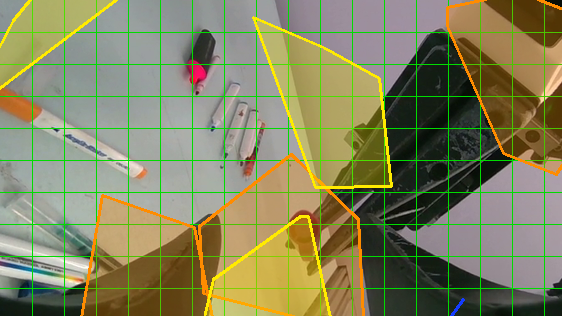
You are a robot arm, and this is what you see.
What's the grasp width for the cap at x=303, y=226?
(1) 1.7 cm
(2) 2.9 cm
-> (1) 1.7 cm
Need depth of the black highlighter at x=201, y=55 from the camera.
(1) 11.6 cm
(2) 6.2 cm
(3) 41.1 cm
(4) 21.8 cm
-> (3) 41.1 cm
